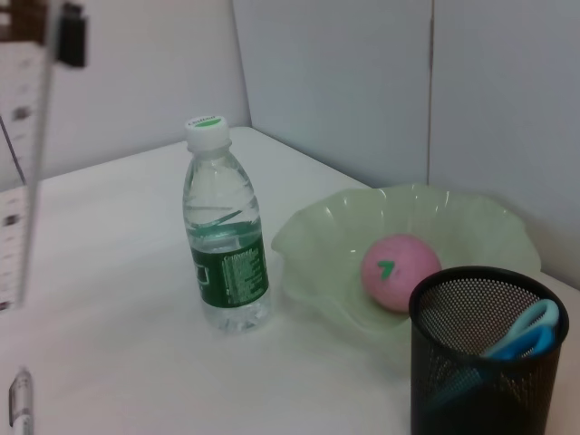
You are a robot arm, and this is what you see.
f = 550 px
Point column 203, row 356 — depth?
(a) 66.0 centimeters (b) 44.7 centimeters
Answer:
b
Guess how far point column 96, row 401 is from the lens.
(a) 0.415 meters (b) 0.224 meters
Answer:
a
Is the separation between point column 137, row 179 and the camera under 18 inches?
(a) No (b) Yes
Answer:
a
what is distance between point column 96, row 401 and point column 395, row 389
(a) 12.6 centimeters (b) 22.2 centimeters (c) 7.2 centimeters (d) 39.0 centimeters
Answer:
b
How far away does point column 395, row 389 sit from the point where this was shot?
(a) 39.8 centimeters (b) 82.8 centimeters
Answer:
a
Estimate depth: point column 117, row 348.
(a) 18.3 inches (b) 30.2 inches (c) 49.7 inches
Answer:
a
